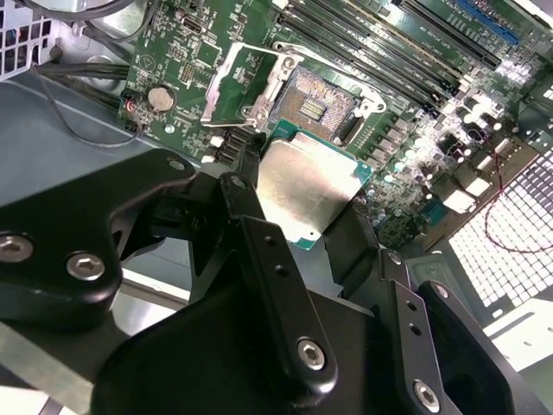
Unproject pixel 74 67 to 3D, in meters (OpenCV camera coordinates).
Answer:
(-0.161, -0.111, 0.271)

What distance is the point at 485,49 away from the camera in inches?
9.53

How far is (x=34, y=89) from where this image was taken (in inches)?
10.68

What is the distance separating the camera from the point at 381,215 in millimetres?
334

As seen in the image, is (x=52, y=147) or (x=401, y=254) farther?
(x=401, y=254)

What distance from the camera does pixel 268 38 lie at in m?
0.251

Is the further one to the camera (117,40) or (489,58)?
(117,40)

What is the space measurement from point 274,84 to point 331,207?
150mm

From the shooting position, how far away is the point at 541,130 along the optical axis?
0.259m

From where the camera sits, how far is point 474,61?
252mm

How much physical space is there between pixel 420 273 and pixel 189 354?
0.902 feet

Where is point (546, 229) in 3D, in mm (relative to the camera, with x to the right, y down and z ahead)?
(187, 16, 233)

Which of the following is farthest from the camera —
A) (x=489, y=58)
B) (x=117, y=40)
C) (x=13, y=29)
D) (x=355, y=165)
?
(x=117, y=40)

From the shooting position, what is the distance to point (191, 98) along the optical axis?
279 millimetres

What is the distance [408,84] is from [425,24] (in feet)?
0.139

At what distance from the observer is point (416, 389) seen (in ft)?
0.223

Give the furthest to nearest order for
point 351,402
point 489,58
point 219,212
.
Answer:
1. point 489,58
2. point 219,212
3. point 351,402

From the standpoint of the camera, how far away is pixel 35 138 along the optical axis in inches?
9.27

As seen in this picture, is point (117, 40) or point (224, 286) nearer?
point (224, 286)

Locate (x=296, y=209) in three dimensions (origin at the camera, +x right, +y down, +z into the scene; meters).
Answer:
(0.009, 0.002, 0.149)

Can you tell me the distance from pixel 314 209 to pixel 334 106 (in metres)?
0.154

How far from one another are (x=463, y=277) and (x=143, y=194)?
277 millimetres

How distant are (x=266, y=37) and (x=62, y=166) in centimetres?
17.0
